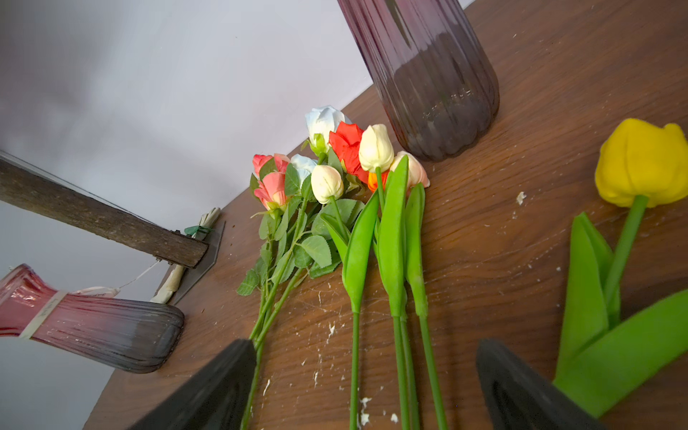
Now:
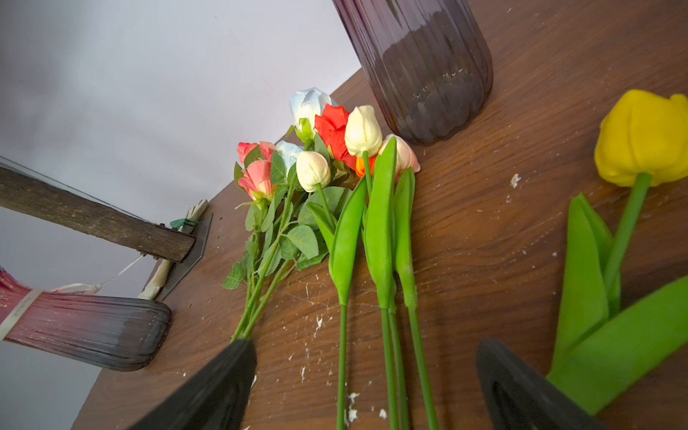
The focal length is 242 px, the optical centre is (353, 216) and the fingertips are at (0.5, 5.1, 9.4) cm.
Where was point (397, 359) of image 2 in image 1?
[408, 365]
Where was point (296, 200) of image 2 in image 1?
[309, 210]
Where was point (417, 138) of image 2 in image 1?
[427, 154]
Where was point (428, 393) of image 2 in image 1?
[439, 398]
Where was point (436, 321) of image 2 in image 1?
[446, 330]
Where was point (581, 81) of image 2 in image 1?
[583, 106]
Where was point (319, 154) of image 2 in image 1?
[332, 168]
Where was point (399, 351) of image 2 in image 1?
[410, 358]
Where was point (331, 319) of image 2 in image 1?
[343, 326]
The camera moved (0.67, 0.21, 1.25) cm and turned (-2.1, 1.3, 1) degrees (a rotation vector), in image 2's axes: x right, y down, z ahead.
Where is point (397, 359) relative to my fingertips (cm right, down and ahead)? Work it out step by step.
Match in image 1: (408, 365)
Lens distortion: small
Without the rotation = (408, 365) rotated by (2.1, -1.3, -1) degrees = (404, 351)
Shift in y = 351 - 359 = -8 px, too small to triangulate
Depth ≈ 15.3 cm
Right of the camera ≈ 2.8 cm
Down from the camera ≈ 8.4 cm
Offset = (right, down, depth) - fingertips = (2.8, 8.4, 15.3) - (0.5, 5.1, 9.4) = (2.3, 3.3, 5.9) cm
Would closing now pinch that exact spot? no
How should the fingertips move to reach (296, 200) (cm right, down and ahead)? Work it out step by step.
Match in image 1: (309, 210)
Lens distortion: small
Without the rotation = (309, 210) rotated by (2.1, -1.3, -1) degrees = (303, 202)
Shift in x = 303 - 296 = 7 px, too small to triangulate
Depth ≈ 33.8 cm
Right of the camera ≈ -8.1 cm
Down from the camera ≈ -2.1 cm
Offset = (right, down, depth) - fingertips = (-8.1, -2.1, 33.8) - (0.5, 5.1, 9.4) = (-8.6, -7.2, 24.4) cm
Would closing now pinch that exact spot? no
